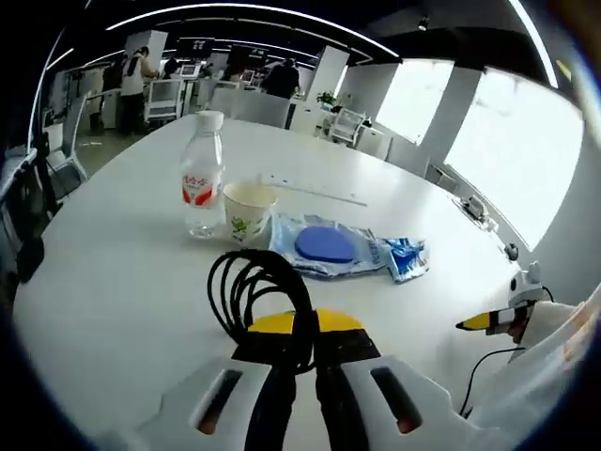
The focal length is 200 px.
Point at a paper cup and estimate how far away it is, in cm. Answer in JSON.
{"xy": [249, 221], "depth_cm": 24.9}
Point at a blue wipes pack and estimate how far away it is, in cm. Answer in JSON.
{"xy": [324, 248], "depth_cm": 32.1}
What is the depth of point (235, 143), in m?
0.590
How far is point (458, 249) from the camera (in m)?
0.549
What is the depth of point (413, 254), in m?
0.378
